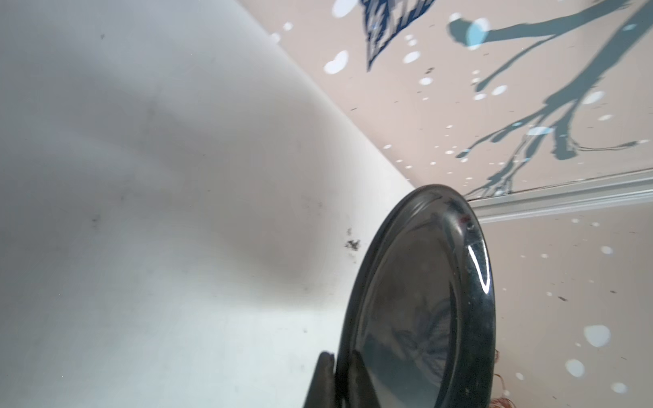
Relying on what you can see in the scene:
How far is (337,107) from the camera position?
12.37 inches

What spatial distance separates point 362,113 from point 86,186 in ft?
0.94

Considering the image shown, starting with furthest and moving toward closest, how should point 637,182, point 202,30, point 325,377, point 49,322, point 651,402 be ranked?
1. point 637,182
2. point 651,402
3. point 202,30
4. point 49,322
5. point 325,377

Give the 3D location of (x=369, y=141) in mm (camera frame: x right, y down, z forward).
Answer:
(59, -78, 365)

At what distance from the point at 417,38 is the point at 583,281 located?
49.0 centimetres

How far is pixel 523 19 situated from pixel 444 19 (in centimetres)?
6.9

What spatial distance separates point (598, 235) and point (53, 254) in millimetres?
681

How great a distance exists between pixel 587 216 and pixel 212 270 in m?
0.63

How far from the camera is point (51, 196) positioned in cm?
11.1

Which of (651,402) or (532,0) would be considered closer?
(532,0)

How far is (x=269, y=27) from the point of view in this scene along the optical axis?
0.780ft

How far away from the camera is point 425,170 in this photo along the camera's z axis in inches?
18.74

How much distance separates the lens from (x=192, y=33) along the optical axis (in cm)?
17.2

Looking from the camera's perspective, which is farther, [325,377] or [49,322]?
[49,322]

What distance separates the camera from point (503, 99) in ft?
1.05

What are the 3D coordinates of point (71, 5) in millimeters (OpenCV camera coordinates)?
(-112, -81, 126)

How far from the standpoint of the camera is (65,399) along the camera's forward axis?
104 mm

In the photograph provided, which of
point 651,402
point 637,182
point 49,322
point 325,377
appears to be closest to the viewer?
point 325,377

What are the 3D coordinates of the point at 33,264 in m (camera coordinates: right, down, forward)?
(-0.107, 0.021, 0.104)

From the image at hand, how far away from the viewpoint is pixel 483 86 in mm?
304

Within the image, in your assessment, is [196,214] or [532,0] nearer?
[196,214]

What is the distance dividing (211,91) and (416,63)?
20.8cm

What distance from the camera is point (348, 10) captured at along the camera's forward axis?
23.3 cm
